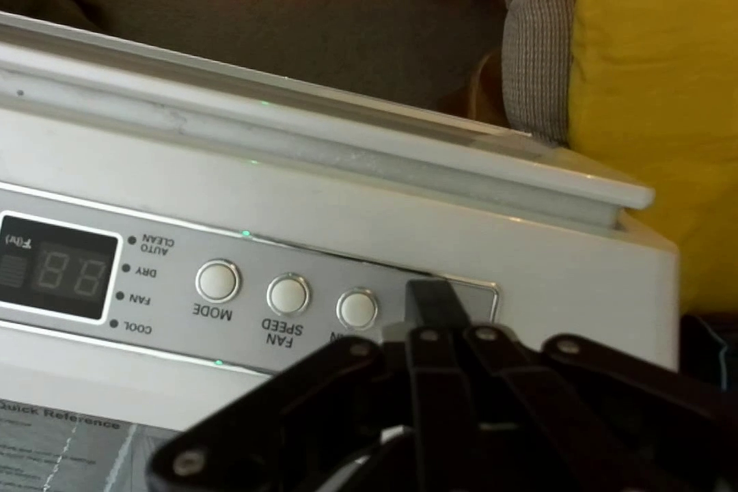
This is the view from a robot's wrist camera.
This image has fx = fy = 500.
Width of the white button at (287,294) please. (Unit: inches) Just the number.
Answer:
0.6
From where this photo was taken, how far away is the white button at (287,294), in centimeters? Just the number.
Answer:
18.5
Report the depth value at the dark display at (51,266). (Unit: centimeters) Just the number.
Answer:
17.9
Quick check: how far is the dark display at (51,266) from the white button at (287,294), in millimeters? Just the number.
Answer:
84
